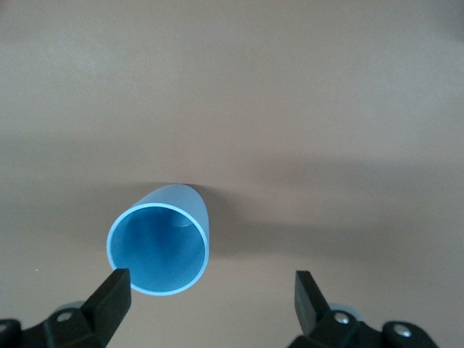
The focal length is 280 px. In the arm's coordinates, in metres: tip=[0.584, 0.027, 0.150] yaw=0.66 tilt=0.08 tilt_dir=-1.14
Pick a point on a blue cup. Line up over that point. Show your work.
Blue cup: pixel (158, 239)
Spot straight below the gripper: (225, 201)
Error right in the image ≈ -0.070 m
Error up in the image ≈ -0.032 m
Image right, in the arm's axes = (cos(yaw), sin(yaw)) = (cos(0.66), sin(0.66)) = (0.790, 0.613)
Image up, in the arm's axes = (-sin(yaw), cos(yaw)) = (-0.613, 0.790)
Move = error right × image right + error up × image up = -0.070 × (0.790, 0.613) + (-0.032) × (-0.613, 0.790) = (-0.036, -0.068) m
Target = tip + move = (0.584, 0.027) + (-0.036, -0.068) = (0.548, -0.041) m
Length of the move = √((-0.036)² + (-0.068)²) = 0.077 m
Lined up before moving (within 0.02 m)? 0.077 ≥ 0.02, so no
